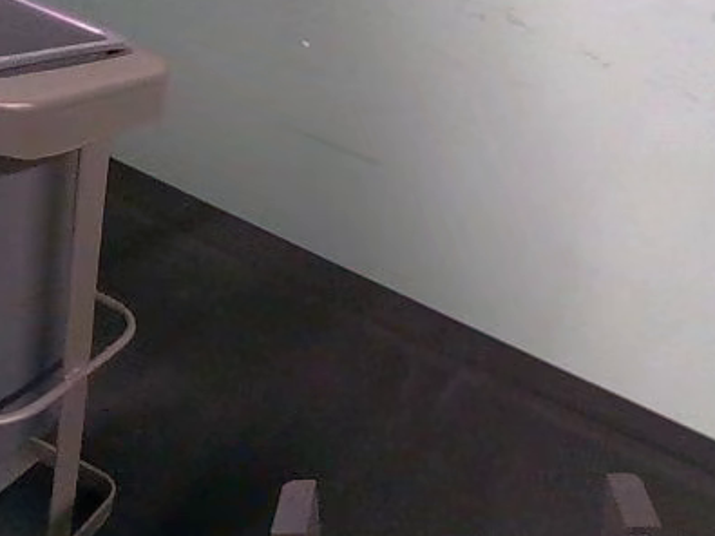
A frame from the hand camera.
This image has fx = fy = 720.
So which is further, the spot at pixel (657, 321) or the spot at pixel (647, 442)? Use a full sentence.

Out of the spot at pixel (657, 321) and the spot at pixel (647, 442), the one further from the camera is the spot at pixel (657, 321).

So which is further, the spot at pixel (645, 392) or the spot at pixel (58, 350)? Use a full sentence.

Out of the spot at pixel (645, 392) and the spot at pixel (58, 350), the one further from the camera is the spot at pixel (645, 392).

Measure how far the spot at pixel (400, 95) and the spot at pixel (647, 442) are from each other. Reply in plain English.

Straight-line distance, the spot at pixel (400, 95) to the spot at pixel (647, 442): 0.430 meters.

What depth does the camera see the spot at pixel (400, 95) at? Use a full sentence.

The camera depth at the spot at pixel (400, 95) is 0.695 meters.

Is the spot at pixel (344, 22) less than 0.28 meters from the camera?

No.

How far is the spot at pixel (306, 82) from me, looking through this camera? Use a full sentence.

The spot at pixel (306, 82) is at a depth of 0.729 meters.

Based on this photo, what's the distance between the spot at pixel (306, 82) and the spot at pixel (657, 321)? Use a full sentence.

The spot at pixel (306, 82) and the spot at pixel (657, 321) are 0.426 meters apart.

